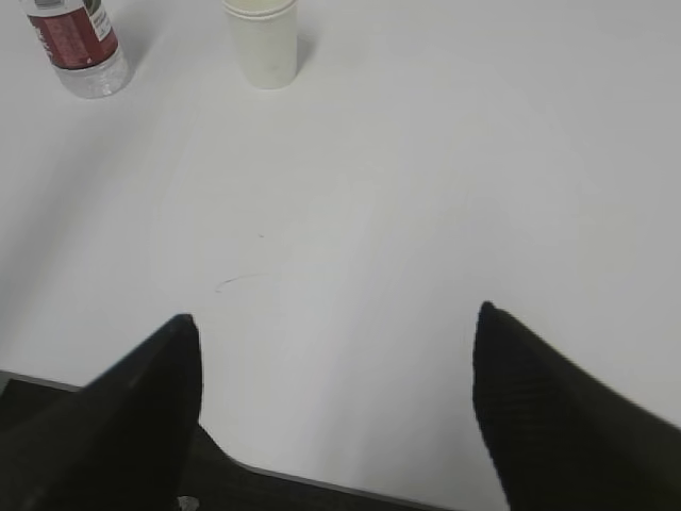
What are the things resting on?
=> A plain white tabletop
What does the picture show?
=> A clear bottle with a dark red label and a white cup stand near the far edge of the view on a white surface, with two dark gripper fingers in the foreground.
Camera-to-surface at (96, 221) range? Use mm. Roughly is fine.
=> 425
Please tell me the depth of the surface at (292, 274) as seen from the camera. Use mm. Roughly is fine.
=> 397
Tell me how far into the scene the cup seen at (264, 40) sits, measured from the camera. Use mm. Roughly is fine.
=> 454
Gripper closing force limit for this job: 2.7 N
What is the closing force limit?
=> 2.7 N
